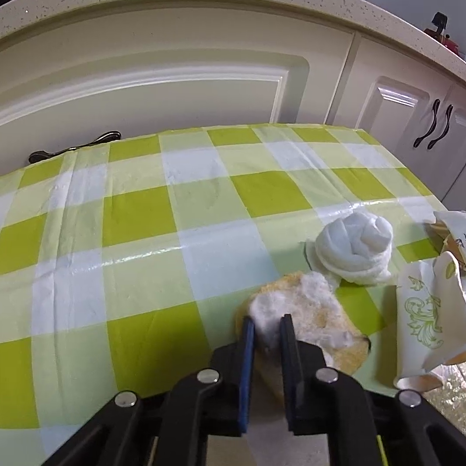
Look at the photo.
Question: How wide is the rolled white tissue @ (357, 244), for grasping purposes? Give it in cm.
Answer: Looks like 5.2 cm.

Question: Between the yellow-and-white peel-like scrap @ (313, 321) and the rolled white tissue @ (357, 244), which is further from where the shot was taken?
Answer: The rolled white tissue, I'd say.

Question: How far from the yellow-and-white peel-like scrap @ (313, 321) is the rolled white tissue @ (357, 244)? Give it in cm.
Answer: That's roughly 5.8 cm.

